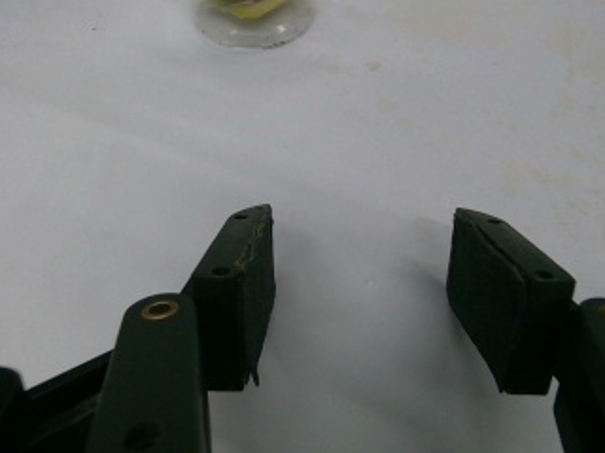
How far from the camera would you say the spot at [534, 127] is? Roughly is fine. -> Approx. 139 millimeters.
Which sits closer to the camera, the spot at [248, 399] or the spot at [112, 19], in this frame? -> The spot at [248, 399].
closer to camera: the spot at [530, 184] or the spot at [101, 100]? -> The spot at [530, 184].
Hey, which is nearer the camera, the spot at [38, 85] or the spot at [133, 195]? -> The spot at [133, 195].
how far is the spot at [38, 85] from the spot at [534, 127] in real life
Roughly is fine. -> Approx. 176 millimeters.
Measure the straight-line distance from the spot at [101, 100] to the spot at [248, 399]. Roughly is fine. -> Approx. 113 millimeters.
